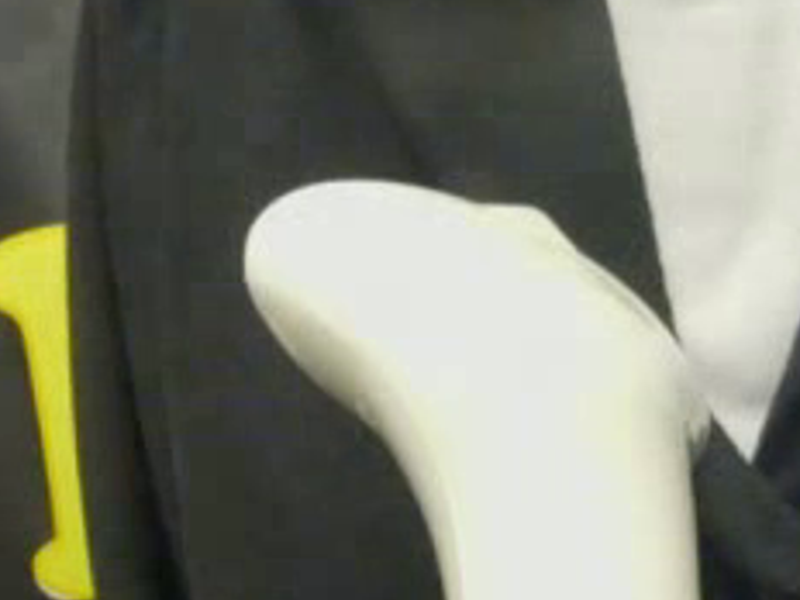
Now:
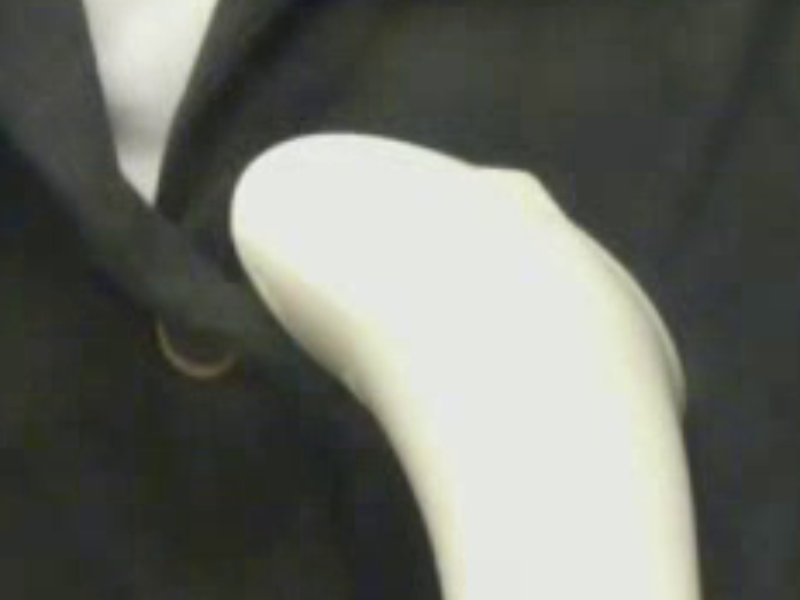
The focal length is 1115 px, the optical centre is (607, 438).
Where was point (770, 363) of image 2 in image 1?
out of view
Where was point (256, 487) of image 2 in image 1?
out of view
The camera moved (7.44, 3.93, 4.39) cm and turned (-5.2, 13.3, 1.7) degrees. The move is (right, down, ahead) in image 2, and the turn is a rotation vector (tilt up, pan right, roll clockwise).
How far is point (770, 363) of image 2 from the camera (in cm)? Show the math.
Match in image 1: out of view, so can't triangulate
Depth by eye ≈ 25.9 cm
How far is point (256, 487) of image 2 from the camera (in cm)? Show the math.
Match in image 1: out of view, so can't triangulate
Depth by eye ≈ 23.4 cm
